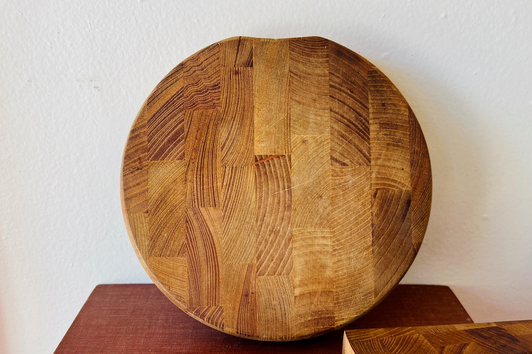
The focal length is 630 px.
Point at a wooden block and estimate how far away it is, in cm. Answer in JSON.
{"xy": [275, 186], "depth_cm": 37.6}
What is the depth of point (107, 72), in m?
0.410
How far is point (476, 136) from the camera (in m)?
0.431
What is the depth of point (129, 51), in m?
0.406
